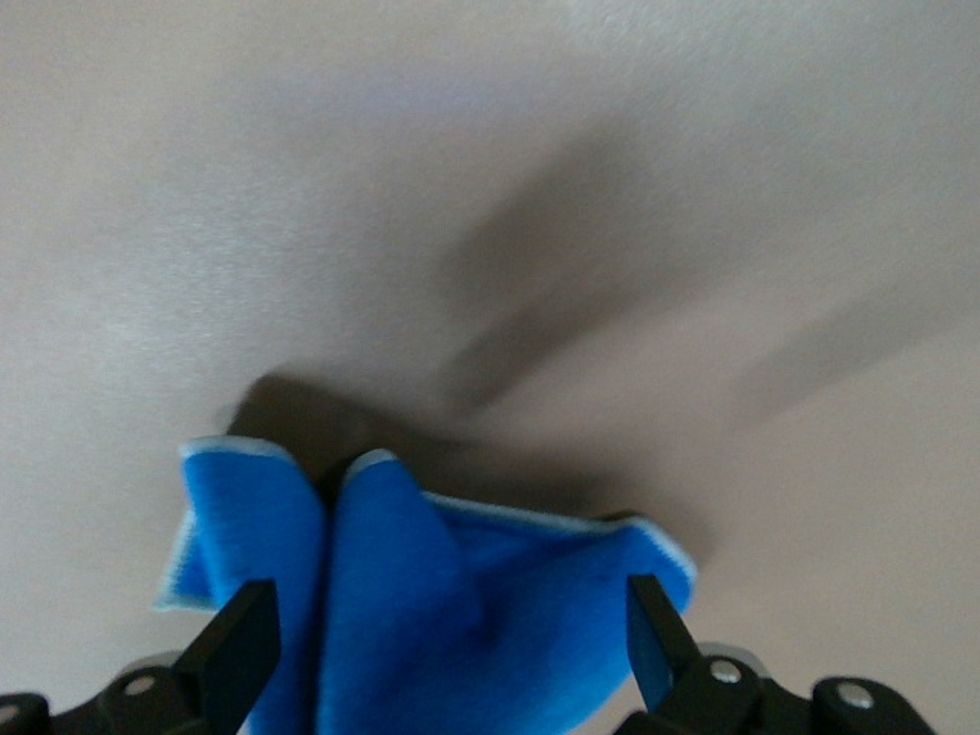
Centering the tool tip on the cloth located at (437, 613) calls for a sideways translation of 6 mm left.
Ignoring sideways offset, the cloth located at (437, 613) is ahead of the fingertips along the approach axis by 16 mm.
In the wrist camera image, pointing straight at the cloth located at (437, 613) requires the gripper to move down.
